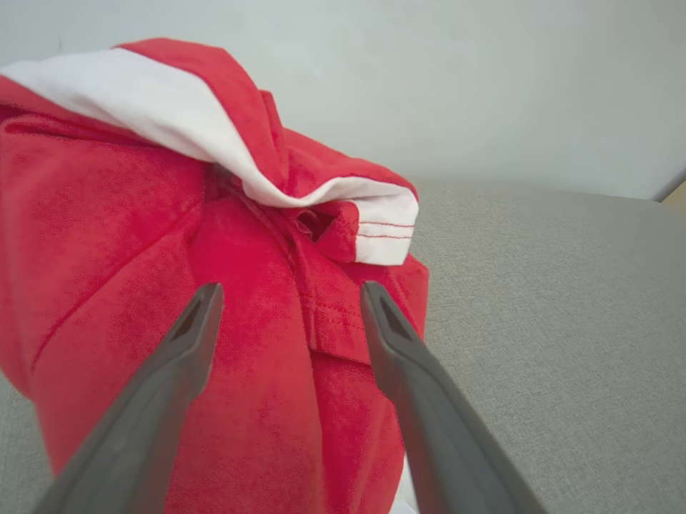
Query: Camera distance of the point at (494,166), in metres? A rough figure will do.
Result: 0.59 m
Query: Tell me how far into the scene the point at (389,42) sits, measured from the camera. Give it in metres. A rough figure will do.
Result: 0.42 m
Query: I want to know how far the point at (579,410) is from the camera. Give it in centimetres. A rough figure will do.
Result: 21 cm
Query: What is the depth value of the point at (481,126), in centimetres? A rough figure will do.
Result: 53 cm
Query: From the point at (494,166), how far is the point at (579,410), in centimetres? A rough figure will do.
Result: 46 cm
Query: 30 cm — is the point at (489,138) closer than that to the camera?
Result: no
